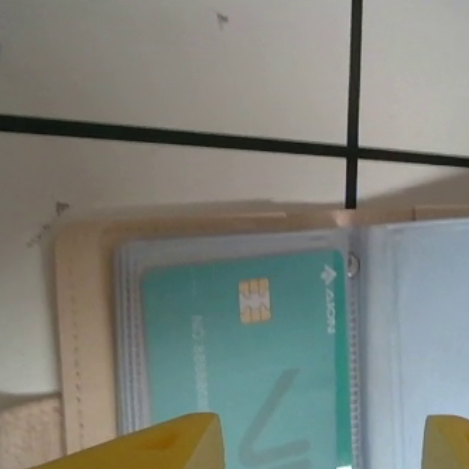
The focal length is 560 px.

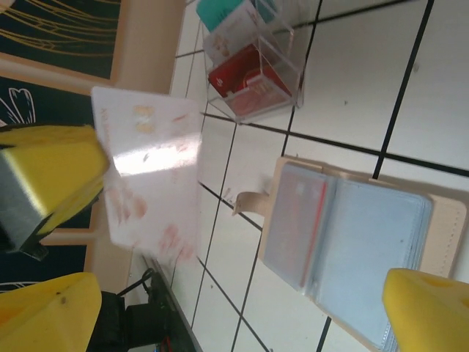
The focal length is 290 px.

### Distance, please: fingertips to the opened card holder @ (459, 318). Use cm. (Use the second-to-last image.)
About 8.5 centimetres

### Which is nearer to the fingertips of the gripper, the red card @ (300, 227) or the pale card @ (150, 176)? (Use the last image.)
The pale card

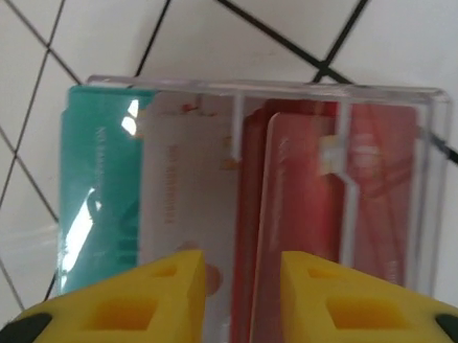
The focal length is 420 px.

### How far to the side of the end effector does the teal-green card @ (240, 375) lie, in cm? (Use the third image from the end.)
Left by 2.1 centimetres

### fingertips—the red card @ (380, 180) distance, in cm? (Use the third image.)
About 5.7 centimetres

